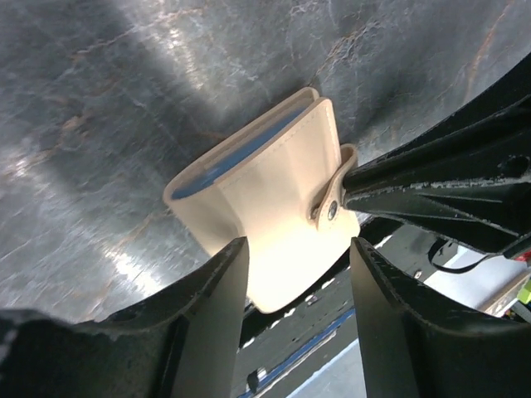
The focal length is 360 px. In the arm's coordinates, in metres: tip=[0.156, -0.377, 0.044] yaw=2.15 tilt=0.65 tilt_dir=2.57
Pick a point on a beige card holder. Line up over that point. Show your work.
Beige card holder: pixel (272, 201)
Going straight down, the gripper lands at: (274, 220)
Offset right in the image ≈ -0.001 m
Offset up in the image ≈ 0.011 m
Image right, in the arm's axes = (cos(yaw), sin(yaw)) = (cos(2.15), sin(2.15)) = (-0.547, 0.837)
Image up, in the arm's axes = (-sin(yaw), cos(yaw)) = (-0.837, -0.547)
Move = offset right × image right + offset up × image up = -0.001 × (-0.547, 0.837) + 0.011 × (-0.837, -0.547) = (-0.009, -0.007) m
New position = tip + move = (0.156, -0.377) + (-0.009, -0.007) = (0.147, -0.384) m
Length of the move = √((-0.009)² + (-0.007)²) = 0.011 m
Lined up before moving (within 0.02 m)? 0.011 < 0.02, so yes
